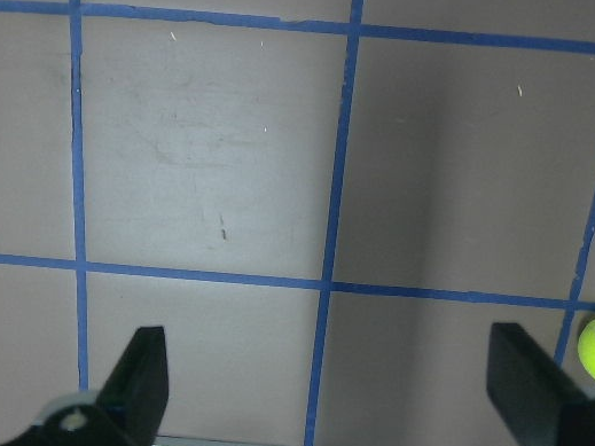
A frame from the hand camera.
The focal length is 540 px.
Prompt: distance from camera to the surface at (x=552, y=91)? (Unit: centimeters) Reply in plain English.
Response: The camera sees the surface at (x=552, y=91) at a depth of 46 cm.

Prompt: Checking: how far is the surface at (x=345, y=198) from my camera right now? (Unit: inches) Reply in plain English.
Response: The surface at (x=345, y=198) lies at roughly 19 in from the camera.

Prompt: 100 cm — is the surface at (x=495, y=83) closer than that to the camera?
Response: yes

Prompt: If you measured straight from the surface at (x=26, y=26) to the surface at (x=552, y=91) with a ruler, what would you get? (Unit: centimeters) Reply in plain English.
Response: The distance of the surface at (x=26, y=26) from the surface at (x=552, y=91) is about 46 cm.

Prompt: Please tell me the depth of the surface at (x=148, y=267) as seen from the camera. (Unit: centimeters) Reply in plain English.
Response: In camera coordinates, the surface at (x=148, y=267) has a depth of 52 cm.

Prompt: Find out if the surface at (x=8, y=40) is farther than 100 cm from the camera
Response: no

